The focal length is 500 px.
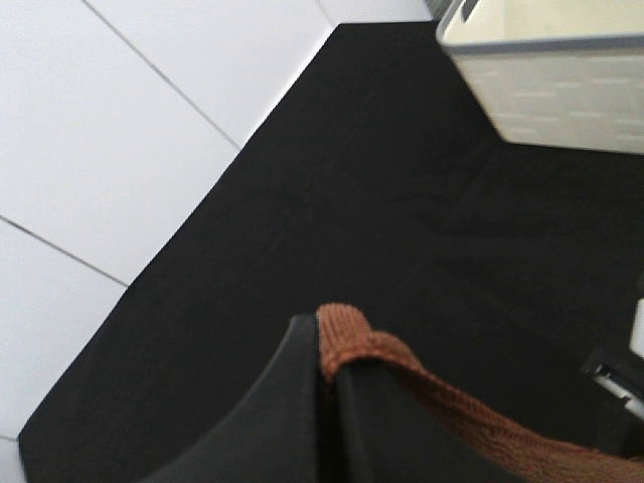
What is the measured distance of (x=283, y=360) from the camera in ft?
0.306

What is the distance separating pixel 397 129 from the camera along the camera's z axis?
89.9 centimetres

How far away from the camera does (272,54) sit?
44.98 inches

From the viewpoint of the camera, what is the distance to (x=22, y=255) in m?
0.955

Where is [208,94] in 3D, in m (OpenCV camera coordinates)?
(-0.240, -0.270, 1.073)

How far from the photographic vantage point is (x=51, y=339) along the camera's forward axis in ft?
3.407

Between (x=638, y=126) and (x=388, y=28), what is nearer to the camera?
(x=638, y=126)

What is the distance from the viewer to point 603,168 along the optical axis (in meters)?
0.638

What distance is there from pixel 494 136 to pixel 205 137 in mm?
623

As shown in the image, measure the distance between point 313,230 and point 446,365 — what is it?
352 mm

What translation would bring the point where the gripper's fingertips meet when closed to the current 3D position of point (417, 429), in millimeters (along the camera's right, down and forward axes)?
(14, -2, -49)

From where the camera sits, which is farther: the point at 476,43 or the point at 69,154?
the point at 69,154

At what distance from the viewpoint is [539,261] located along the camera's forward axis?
61.9cm

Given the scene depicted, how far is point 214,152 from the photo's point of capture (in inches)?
44.39

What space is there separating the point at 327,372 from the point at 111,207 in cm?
102.4

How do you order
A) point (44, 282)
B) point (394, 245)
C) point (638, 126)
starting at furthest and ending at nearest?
point (44, 282), point (394, 245), point (638, 126)

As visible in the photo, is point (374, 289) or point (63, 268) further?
point (63, 268)

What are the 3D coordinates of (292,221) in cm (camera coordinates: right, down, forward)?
(-5.2, 0.4, 92.8)

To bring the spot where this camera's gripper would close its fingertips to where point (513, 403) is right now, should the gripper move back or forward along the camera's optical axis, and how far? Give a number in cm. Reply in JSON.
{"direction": "forward", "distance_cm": 42.9}

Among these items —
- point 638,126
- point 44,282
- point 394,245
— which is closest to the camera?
point 638,126

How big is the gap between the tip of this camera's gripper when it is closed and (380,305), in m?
0.608

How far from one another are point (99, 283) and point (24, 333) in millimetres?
164

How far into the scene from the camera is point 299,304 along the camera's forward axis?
807 mm

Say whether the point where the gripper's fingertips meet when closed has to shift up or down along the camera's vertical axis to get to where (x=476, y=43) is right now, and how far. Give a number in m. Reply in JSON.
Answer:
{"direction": "up", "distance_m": 0.243}

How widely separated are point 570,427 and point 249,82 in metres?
0.907

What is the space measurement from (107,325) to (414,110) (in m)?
0.789

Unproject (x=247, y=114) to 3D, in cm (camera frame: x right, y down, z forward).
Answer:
(-16.9, -24.3, 114.9)
